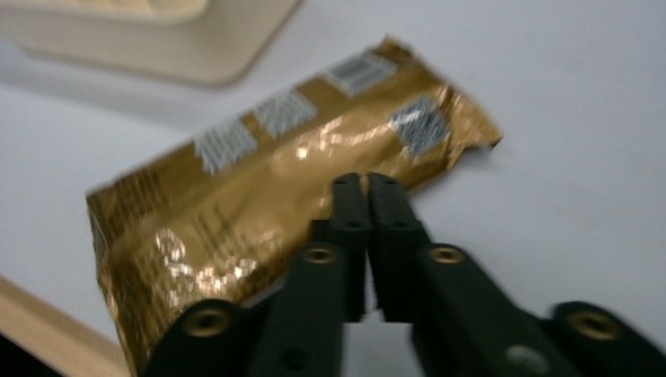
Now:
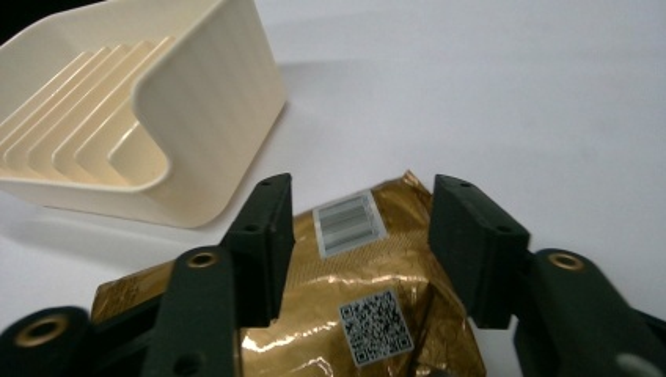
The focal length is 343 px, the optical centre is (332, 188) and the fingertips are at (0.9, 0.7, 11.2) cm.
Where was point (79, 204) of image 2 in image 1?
[81, 47]
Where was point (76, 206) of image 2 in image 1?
[76, 50]
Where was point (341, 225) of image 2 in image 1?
[356, 71]
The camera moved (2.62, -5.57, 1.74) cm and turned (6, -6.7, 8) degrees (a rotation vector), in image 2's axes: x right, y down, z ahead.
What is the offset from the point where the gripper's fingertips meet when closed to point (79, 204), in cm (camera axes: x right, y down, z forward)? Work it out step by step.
In image 1: (81, 47)
Lens distortion: small
Corrected for the turn = (81, 47) rotated by (-6, 6.7, -8) degrees = (132, 125)
Shift in y = 125 - 204 = -79 px
Pixels from centre = 125 - 188 = -63 px
Depth = (focal length × move down - pixels from centre × move ahead) / shift = (343 × (-5.57) - (-63) × 1.74) / (-79) = (-1910.51 - (-109.62)) / (-79) = -1800.89 / (-79) = 22.8 cm
Right of the camera ≈ -17.0 cm
Down from the camera ≈ 1.1 cm
Offset = (right, down, depth) - fingertips = (-17.0, 1.1, 22.8) - (0.9, 0.7, 11.2) = (-17.9, 0.4, 11.6) cm
Between the fingers? no
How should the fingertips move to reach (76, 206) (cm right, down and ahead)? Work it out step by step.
In image 1: (76, 50)
Lens distortion: small
Corrected for the turn = (76, 50) rotated by (-6, 6.7, -8) degrees = (128, 129)
Shift in y = 129 - 206 = -77 px
Pixels from centre = 129 - 188 = -59 px
Depth = (focal length × move down - pixels from centre × move ahead) / shift = (343 × (-5.57) - (-59) × 1.74) / (-77) = (-1910.51 - (-102.66)) / (-77) = -1807.85 / (-77) = 23.5 cm
Right of the camera ≈ -17.8 cm
Down from the camera ≈ 1.3 cm
Offset = (right, down, depth) - fingertips = (-17.8, 1.3, 23.5) - (0.9, 0.7, 11.2) = (-18.7, 0.6, 12.3) cm
Between the fingers? no
